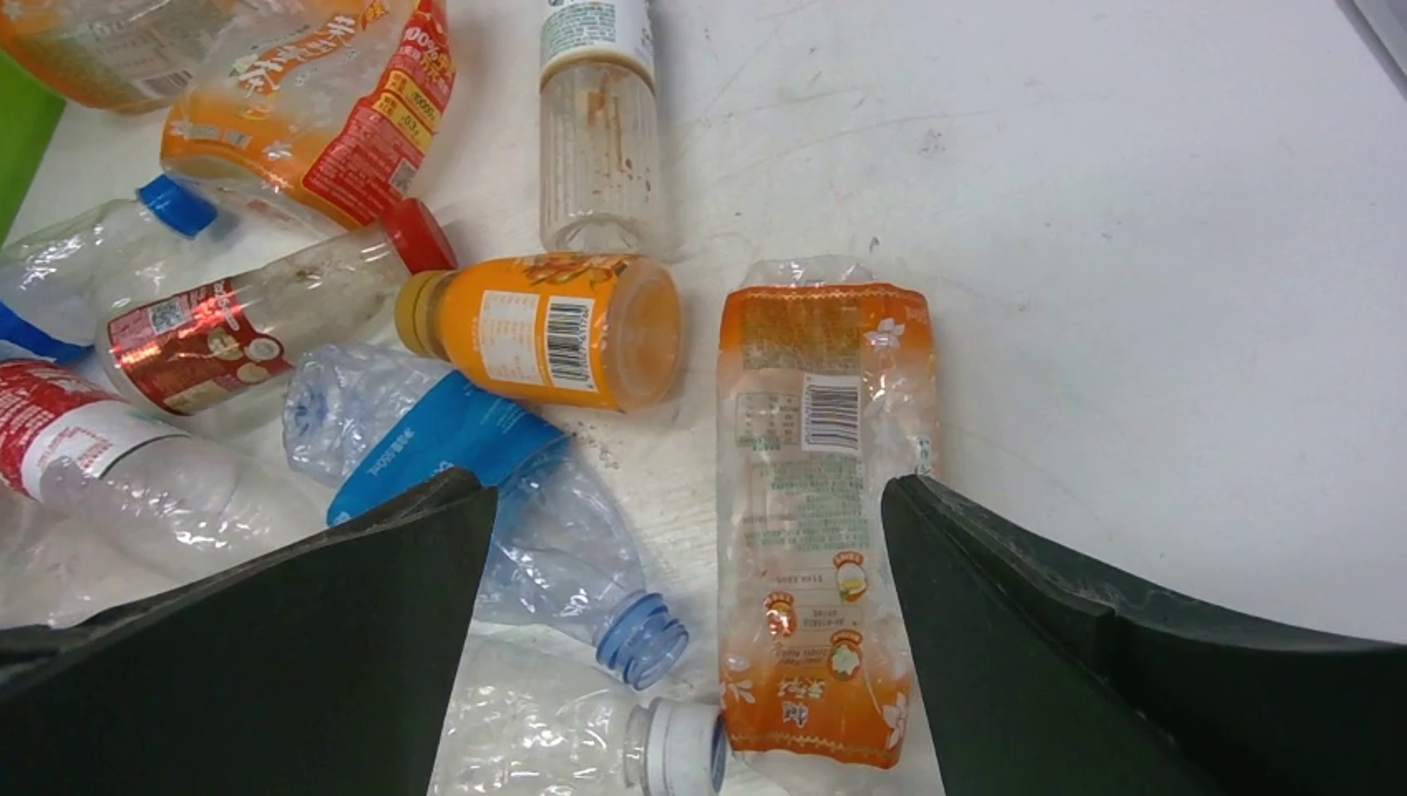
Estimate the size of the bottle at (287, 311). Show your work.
Actual size ≈ 15.0 cm
Edge pixels: (111, 382), (448, 247)
Size in the image = sqrt((448 - 111)^2 + (382 - 247)^2) = 363 px
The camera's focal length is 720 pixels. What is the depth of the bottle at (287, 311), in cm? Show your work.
Depth = focal length * actual size / size in the image = 720 * 15.0 / 363 = 29.8 cm
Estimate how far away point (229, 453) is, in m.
0.302
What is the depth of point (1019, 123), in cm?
32.0
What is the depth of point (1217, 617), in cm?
7.6
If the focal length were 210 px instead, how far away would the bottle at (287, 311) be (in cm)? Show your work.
Depth = focal length * actual size / size in the image = 210 * 15.0 / 363 = 8.7 cm
